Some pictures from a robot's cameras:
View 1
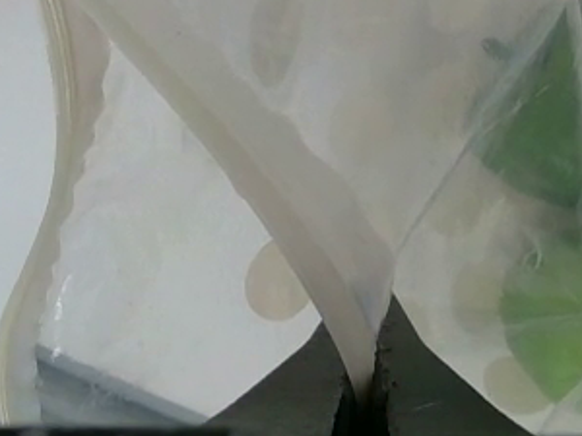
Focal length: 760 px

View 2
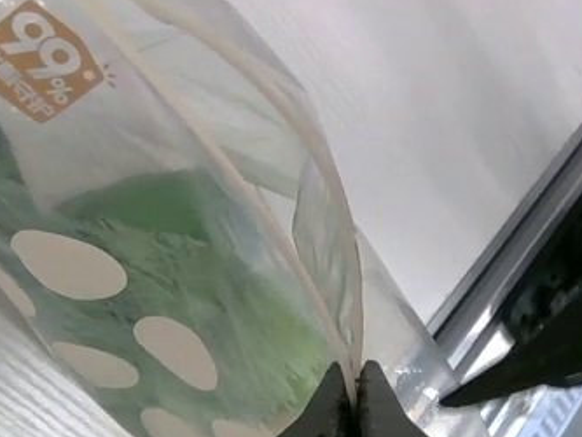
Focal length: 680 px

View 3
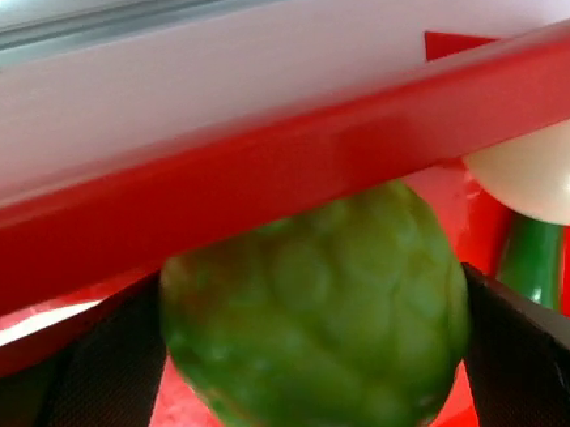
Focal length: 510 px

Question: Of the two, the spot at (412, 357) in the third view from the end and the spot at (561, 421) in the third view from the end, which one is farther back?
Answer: spot at (561, 421) in the third view from the end

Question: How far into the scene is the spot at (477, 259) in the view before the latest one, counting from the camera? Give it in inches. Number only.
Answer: 17.7

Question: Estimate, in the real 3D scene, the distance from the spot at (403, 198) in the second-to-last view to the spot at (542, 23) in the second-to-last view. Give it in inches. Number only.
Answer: 7.1

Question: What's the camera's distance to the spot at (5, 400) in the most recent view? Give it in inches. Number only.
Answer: 2.8

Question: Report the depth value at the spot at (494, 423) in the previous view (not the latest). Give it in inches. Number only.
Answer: 17.7

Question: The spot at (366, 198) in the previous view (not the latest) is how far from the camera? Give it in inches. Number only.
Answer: 16.0

